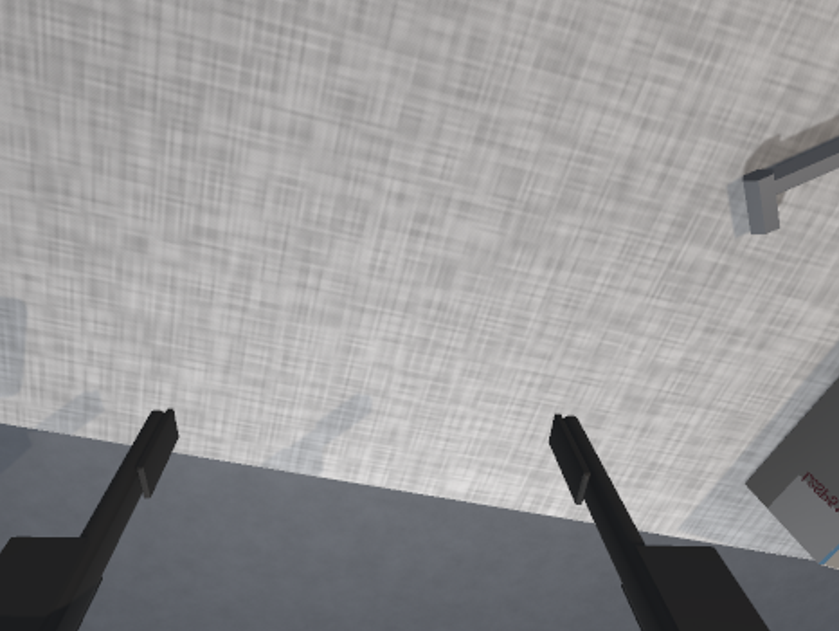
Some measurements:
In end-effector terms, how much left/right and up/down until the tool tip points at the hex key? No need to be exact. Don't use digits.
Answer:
Right by one hundred forty-four millimetres / up by fifty-one millimetres
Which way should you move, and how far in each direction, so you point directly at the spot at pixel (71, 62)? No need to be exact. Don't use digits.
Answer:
Left by eighty-nine millimetres / up by eighty millimetres
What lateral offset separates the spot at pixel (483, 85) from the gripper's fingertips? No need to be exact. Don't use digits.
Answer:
Right by thirty-seven millimetres
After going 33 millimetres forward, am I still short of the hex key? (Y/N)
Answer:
Y
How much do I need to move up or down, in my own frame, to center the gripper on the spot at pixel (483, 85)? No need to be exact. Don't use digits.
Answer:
Up by seventy-four millimetres
